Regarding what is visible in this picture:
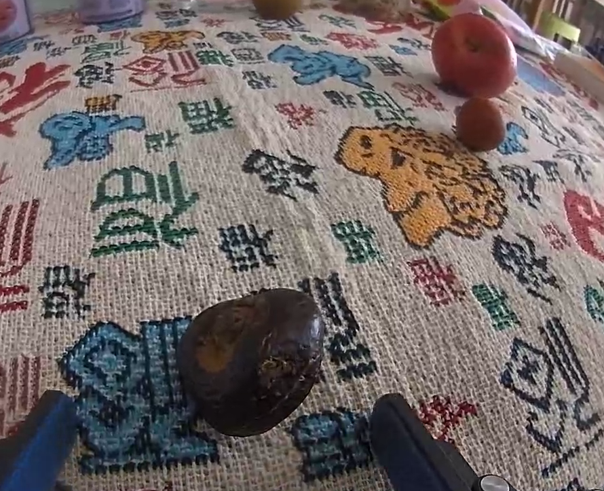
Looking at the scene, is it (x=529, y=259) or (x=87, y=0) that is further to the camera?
(x=87, y=0)

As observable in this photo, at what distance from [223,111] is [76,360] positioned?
0.521 feet

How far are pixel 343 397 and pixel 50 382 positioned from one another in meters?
0.091

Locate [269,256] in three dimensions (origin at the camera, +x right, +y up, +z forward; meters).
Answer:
(-0.012, -0.004, 0.154)

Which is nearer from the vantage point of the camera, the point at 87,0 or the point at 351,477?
the point at 351,477

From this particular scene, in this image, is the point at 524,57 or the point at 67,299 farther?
the point at 524,57

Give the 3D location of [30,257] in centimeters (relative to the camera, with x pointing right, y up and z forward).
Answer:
(-10.4, -0.3, 13.7)

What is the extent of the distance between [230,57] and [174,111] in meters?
0.087

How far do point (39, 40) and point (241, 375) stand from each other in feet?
1.218

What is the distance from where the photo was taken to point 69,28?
0.320 meters

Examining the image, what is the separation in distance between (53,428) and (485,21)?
1.134ft

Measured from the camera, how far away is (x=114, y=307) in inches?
5.09

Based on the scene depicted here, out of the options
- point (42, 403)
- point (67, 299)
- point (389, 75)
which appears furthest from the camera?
point (389, 75)

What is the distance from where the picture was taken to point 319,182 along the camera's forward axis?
0.624ft

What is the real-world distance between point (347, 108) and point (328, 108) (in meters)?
0.012

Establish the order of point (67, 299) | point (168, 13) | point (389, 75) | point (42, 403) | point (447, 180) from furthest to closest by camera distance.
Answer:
point (168, 13)
point (389, 75)
point (447, 180)
point (67, 299)
point (42, 403)

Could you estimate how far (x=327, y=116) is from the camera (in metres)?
0.233

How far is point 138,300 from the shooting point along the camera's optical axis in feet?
0.435

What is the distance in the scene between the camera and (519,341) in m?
0.147

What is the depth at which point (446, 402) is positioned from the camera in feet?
0.409

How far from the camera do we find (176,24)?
1.080 feet

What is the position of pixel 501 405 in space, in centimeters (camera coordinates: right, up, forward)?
(7.2, -5.2, 12.6)

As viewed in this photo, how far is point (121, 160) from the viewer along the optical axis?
183 mm
